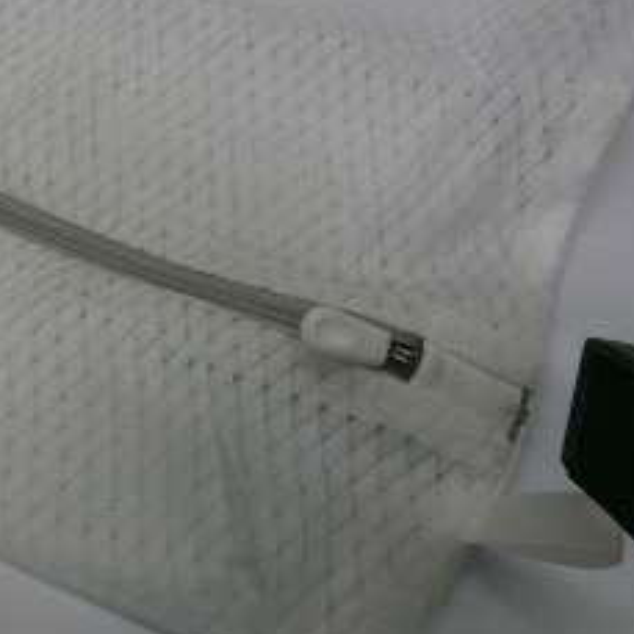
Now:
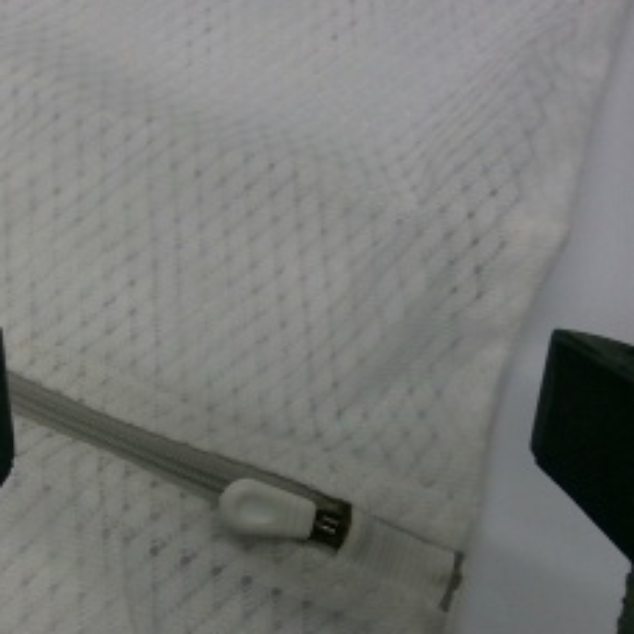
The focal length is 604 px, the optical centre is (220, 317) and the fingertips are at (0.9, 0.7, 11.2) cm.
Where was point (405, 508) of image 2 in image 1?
[474, 344]
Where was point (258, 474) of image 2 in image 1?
[334, 311]
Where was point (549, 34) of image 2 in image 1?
out of view
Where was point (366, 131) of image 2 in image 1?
[434, 18]
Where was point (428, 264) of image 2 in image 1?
[497, 126]
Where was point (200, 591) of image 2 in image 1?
[280, 413]
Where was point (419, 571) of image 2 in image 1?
[487, 402]
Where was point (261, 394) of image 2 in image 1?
[334, 250]
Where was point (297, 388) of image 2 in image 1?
[368, 244]
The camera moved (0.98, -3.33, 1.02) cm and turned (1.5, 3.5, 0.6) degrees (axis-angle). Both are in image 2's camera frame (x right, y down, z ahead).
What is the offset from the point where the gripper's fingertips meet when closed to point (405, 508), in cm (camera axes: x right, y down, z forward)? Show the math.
In image 1: (474, 344)
Lens distortion: small
With the camera's turn undone = (474, 344) rotated by (-1.5, -3.5, -0.6) degrees = (432, 357)
Shift in y = 357 - 508 = -151 px
Pixels from centre = 357 - 317 = 40 px
Depth = (focal length * move down - pixels from centre * move ahead) / shift = (604 * (-3.33) - 40 * 1.02) / (-151) = (-2011.32 - 40.8) / (-151) = -2052.12 / (-151) = 13.6 cm
Right of the camera = (x - centre x) * depth / focal length = (405 - 220) * 13.6 / 604 = 4.2 cm
Down from the camera = (y - centre y) * depth / focal length = (508 - 317) * 13.6 / 604 = 4.3 cm
Offset = (right, down, depth) - fingertips = (4.2, 4.3, 13.6) - (0.9, 0.7, 11.2) = (3.3, 3.6, 2.4) cm
Between the fingers? no
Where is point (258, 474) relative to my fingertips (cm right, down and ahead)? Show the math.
In image 1: (334, 311)
Lens distortion: small
With the camera's turn undone = (334, 311) rotated by (-1.5, -3.5, -0.6) degrees = (296, 326)
Shift in y = 326 - 474 = -148 px
Pixels from centre = 326 - 317 = 9 px
Depth = (focal length * move down - pixels from centre * move ahead) / shift = (604 * (-3.33) - 9 * 1.02) / (-148) = (-2011.32 - 9.18) / (-148) = -2020.5 / (-148) = 13.7 cm
Right of the camera = (x - centre x) * depth / focal length = (258 - 220) * 13.7 / 604 = 0.9 cm
Down from the camera = (y - centre y) * depth / focal length = (474 - 317) * 13.7 / 604 = 3.6 cm
Offset = (right, down, depth) - fingertips = (0.9, 3.6, 13.7) - (0.9, 0.7, 11.2) = (0.0, 2.9, 2.5) cm
Between the fingers? no
